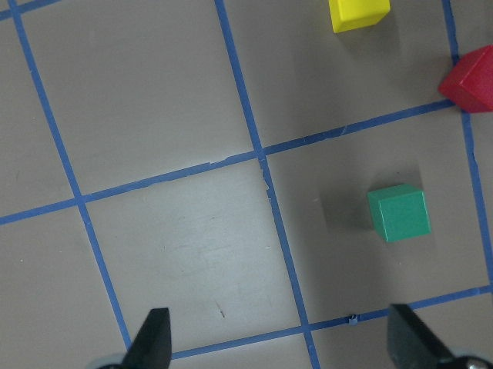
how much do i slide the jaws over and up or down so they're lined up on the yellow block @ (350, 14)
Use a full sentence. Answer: Relative to where the gripper currently aims, the yellow block @ (350, 14) lies 87 mm right and 204 mm up.
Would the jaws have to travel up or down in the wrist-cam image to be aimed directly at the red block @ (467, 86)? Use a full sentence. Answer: For the jaws to point directly at the red block @ (467, 86), the camera frame direction is up.
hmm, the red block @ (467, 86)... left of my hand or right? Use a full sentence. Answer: To grasp the red block @ (467, 86), the jaws have to slide right.
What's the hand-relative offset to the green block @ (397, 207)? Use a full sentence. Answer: To touch the green block @ (397, 207), the robot must shift its gripper 147 mm right, 9 mm up and 229 mm forward.
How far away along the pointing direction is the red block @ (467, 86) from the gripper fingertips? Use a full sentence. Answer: Along the gripper's pointing direction, the red block @ (467, 86) lies ahead of the fingertips by 219 mm.
